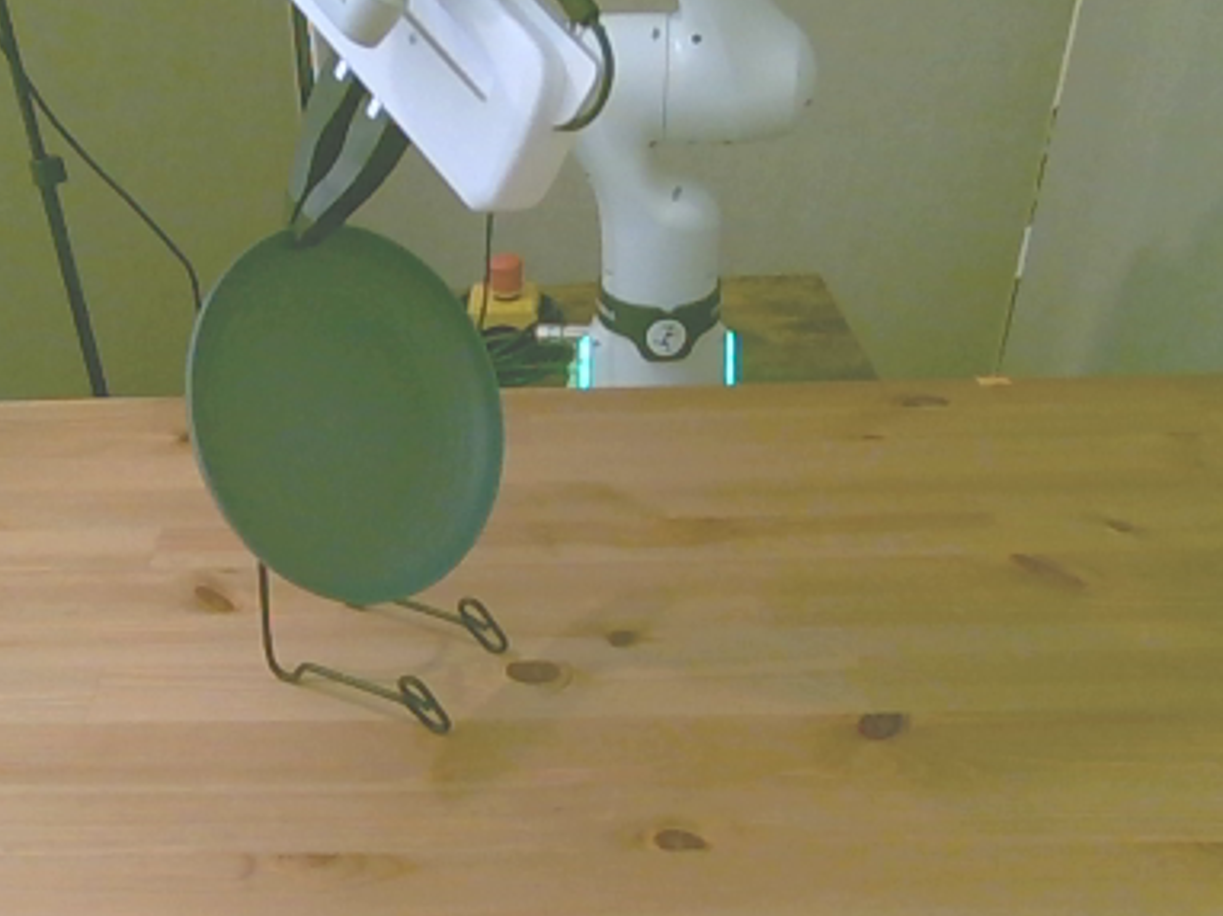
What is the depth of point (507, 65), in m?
0.501
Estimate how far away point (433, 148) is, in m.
0.538
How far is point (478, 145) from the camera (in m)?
0.519
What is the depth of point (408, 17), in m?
0.534
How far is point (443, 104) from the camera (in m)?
0.528
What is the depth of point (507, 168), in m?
0.514
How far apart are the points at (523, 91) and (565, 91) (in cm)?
1.7
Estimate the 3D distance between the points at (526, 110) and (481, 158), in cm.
3.0
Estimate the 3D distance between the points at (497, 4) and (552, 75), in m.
0.037
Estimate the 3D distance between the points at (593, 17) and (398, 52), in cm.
9.5
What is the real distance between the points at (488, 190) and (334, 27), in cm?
11.6
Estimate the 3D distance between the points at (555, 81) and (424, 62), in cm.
6.6
